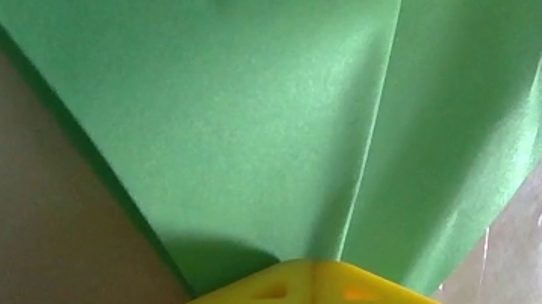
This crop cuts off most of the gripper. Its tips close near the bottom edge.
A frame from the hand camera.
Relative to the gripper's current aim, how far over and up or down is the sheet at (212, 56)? Shift 13 millimetres to the left and 40 millimetres up.
